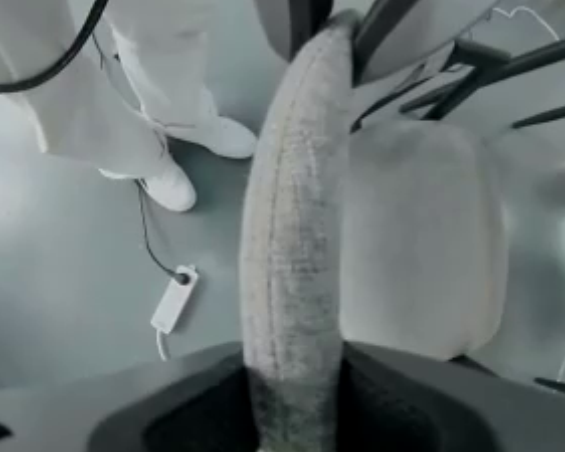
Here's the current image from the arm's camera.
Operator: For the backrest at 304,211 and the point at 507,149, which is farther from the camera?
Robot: point at 507,149
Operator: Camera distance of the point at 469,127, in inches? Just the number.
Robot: 44.5
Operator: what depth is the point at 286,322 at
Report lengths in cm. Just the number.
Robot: 7.7
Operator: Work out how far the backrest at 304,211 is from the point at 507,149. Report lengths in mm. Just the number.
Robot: 1529
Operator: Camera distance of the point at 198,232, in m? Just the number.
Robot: 0.861
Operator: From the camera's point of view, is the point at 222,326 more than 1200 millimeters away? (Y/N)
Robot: N
